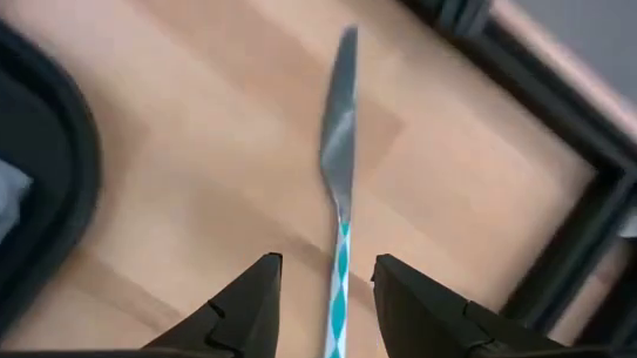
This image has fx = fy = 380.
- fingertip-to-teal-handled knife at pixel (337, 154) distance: 11.9 cm
